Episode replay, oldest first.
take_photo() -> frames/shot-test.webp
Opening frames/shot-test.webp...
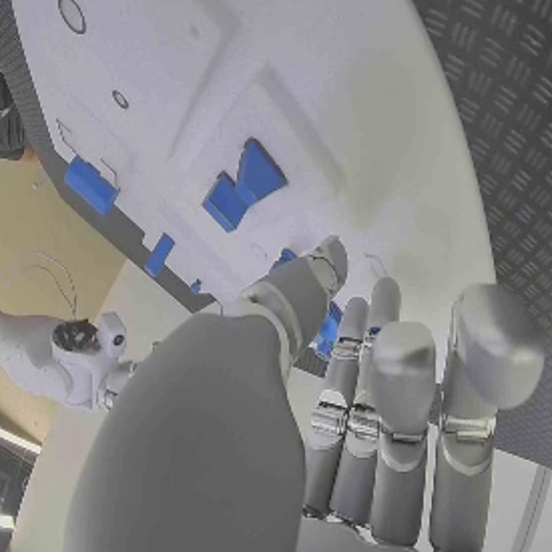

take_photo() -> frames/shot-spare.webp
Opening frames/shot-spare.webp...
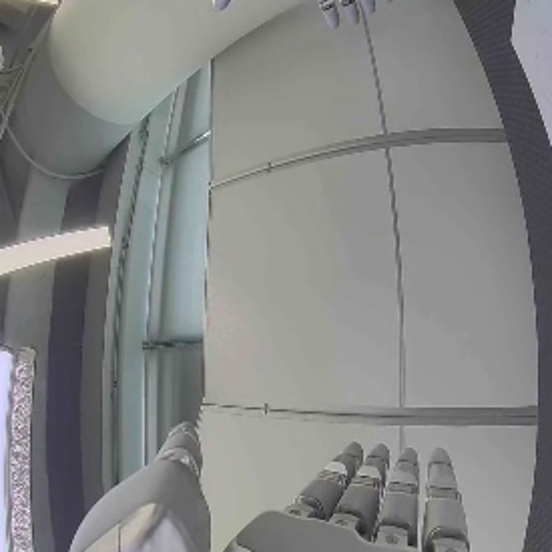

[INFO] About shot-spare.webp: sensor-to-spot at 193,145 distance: 2084 mm
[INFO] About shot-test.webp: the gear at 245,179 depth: 115 mm
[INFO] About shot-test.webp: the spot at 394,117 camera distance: 85 mm
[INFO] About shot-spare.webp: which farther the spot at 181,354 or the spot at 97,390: The spot at 181,354
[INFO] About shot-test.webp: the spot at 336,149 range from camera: 108 mm
